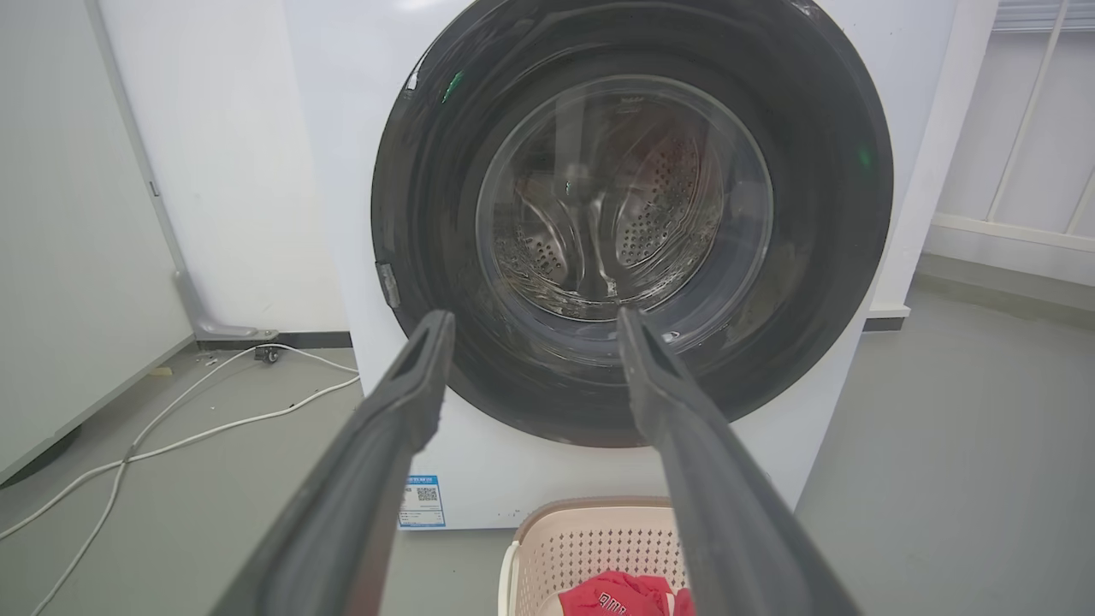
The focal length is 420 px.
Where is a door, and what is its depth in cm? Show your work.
Location: (821, 213)
Edge pixels: (371, 223), (888, 223)
Size in pixels = 888 - 371 = 517 px
Real size ≈ 49.3 cm
Distance = focal length * real size / size in pixels = 420 * 49.3 / 517 = 40.1 cm
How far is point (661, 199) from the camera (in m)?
0.483
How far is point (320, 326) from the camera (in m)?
1.141
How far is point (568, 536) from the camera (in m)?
0.546
